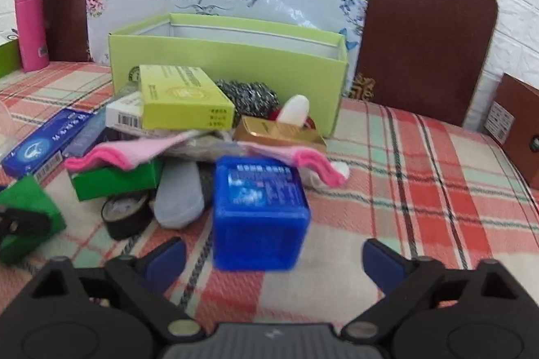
direction to move the brown box seen at column 522, row 115 to reach the tape roll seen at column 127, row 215, left or right: left
Which way the brown box seen at column 522, row 115 moves to reach the brown headboard seen at column 429, row 23, left or right in the image: left.
Since the blue plastic box seen at column 261, row 213 won't move, the brown box seen at column 522, row 115 must go to the left in the image to meet it.
the tape roll is the destination; in depth from the camera, the brown box seen at column 522, row 115 goes closer
Toward the brown box seen at column 522, row 115, the brown headboard seen at column 429, row 23 must move in the image in this vertical direction: down.
The depth of the brown headboard seen at column 429, row 23 relative to the tape roll, from the camera's perspective: farther.
Pushing the brown headboard seen at column 429, row 23 to the blue plastic box seen at column 261, row 213 moves it, in depth from the camera, closer
